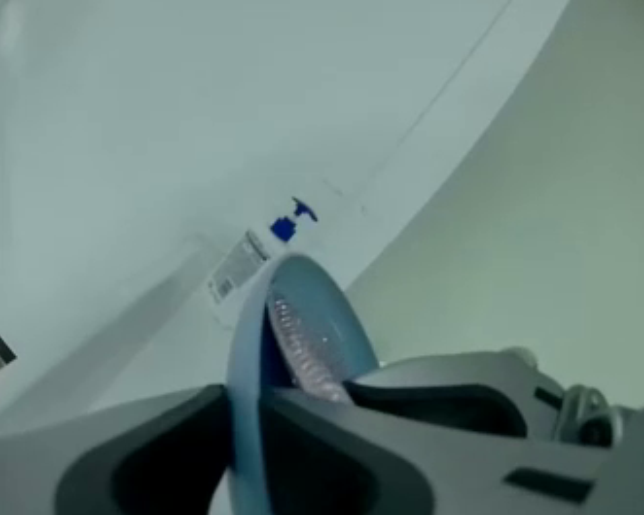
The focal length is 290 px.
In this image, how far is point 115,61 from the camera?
0.395 meters

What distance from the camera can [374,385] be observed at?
0.141 m

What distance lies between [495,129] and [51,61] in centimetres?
99.2

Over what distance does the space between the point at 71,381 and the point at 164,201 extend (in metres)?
0.390

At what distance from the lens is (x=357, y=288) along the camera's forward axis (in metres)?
0.676

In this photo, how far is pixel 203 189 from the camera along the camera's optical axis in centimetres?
46.3

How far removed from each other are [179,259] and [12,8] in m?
0.842

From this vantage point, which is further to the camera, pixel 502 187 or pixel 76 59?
pixel 502 187

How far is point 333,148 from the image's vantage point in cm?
45.6

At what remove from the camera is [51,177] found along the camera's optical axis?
0.439 meters

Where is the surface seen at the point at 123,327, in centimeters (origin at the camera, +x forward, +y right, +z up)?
(21.9, -17.3, -6.6)

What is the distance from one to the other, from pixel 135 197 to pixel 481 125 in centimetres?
62.0

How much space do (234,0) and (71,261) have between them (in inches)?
24.72

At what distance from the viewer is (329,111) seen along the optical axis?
0.442 meters

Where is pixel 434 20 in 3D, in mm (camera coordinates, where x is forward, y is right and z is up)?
(412, 210, 383)

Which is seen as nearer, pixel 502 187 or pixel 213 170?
pixel 213 170

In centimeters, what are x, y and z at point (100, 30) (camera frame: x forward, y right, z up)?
(37.5, -41.0, 46.4)

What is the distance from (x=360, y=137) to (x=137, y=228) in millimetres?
433

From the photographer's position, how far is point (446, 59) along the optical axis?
1.404ft

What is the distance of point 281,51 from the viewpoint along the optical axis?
415 mm
